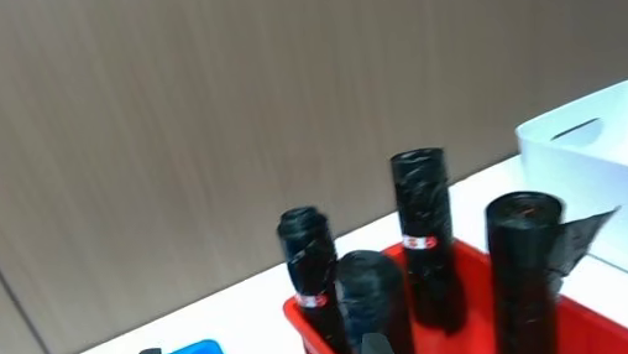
Operator: is the black roll at (418, 170) thinner than 2 centimeters across
Robot: Nope
Operator: Please, the length of the black roll at (418, 170)? Tell me briefly.
Robot: At its longest, the black roll at (418, 170) measures roughly 16.6 centimeters.
Operator: Find the distance between the black roll at (418, 170) and the camera. Tell me briefly.
Robot: Relative to the camera, the black roll at (418, 170) sits at a depth of 40.1 centimeters.
Operator: At what distance from the camera does the white box at (564, 151) appear? Tell me briefly.
Robot: The range from the camera to the white box at (564, 151) is 45.8 centimeters.
